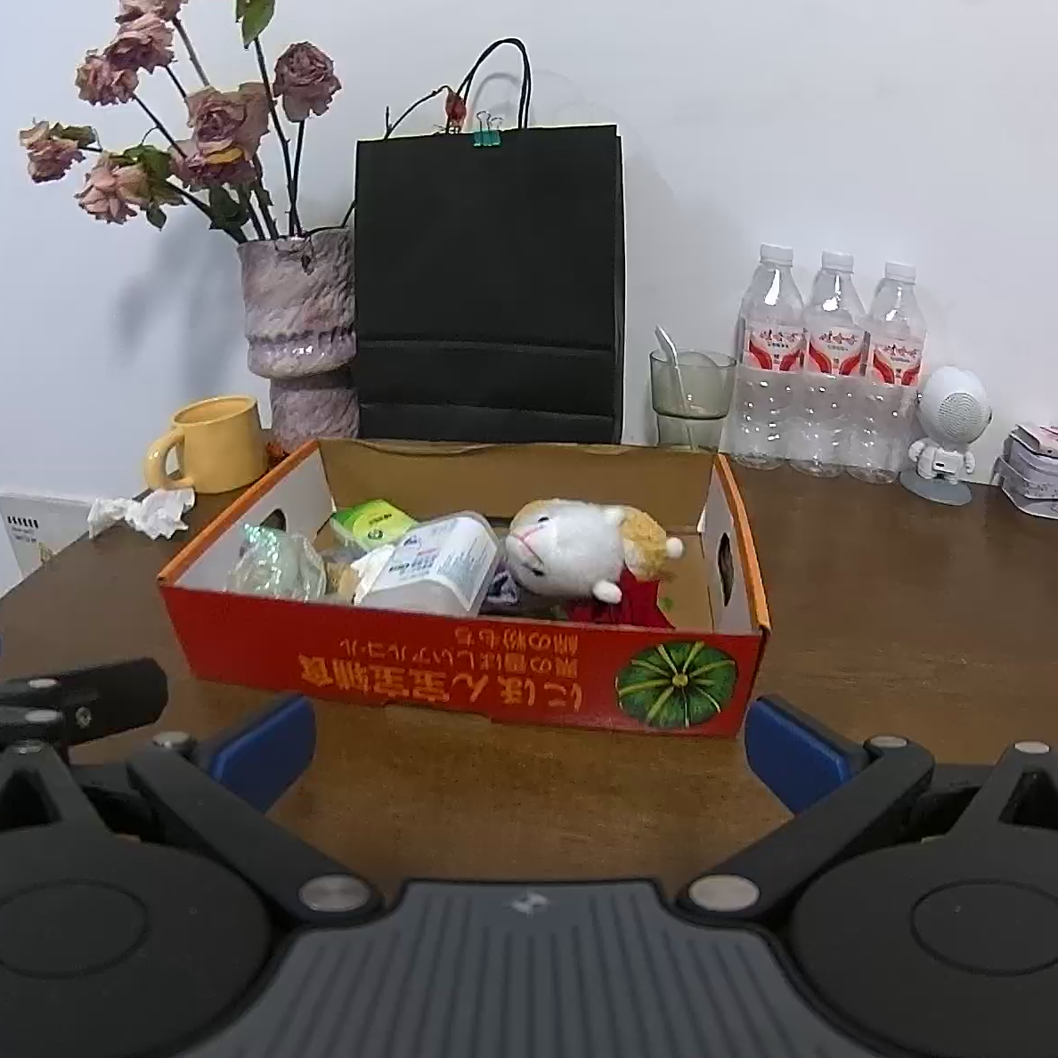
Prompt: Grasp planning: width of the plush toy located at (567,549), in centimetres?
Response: ~5.0cm.

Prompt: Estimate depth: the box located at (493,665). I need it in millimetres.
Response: ~324mm.

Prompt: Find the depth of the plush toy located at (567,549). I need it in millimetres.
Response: ~343mm.

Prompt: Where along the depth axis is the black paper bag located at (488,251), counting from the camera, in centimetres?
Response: ~55.6cm.

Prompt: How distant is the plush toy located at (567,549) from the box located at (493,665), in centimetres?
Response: ~7.1cm.

